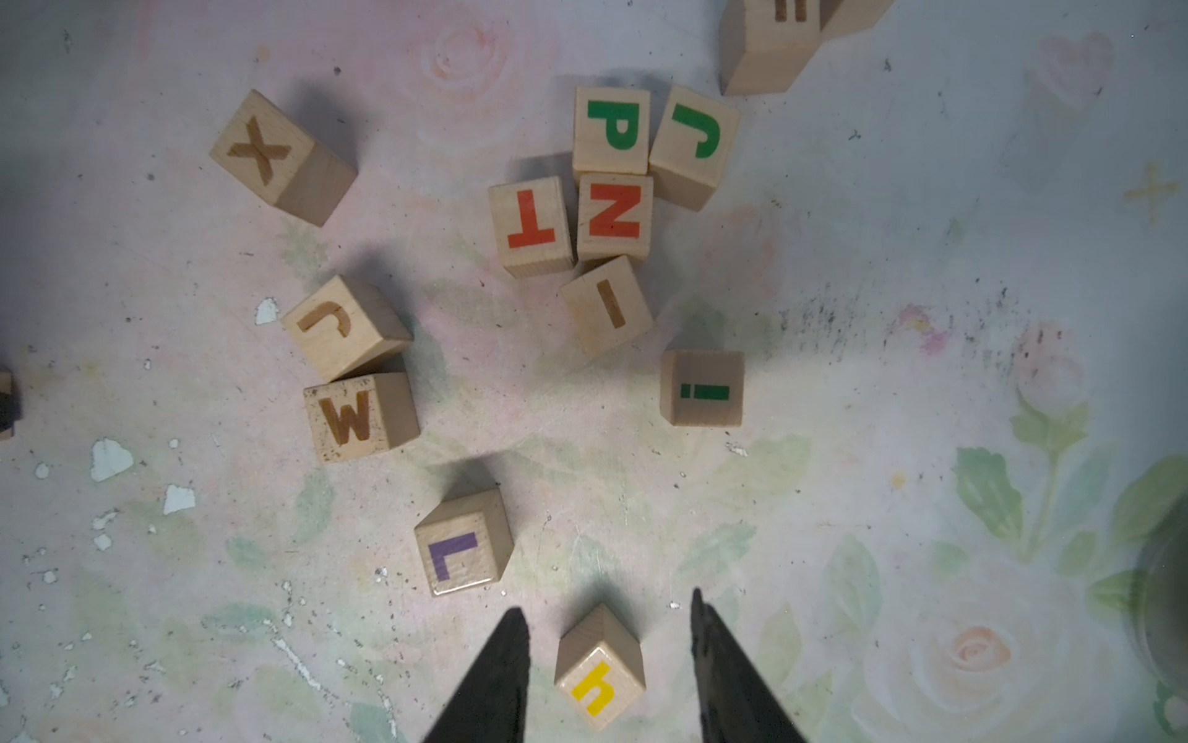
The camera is 0.200 meters above the work surface.
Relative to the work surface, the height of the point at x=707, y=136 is 0.030 meters.
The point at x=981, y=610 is 0.000 meters above the work surface.
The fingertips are 0.109 meters off the work surface.
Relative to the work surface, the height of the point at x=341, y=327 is 0.030 meters.
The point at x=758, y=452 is 0.000 meters above the work surface.
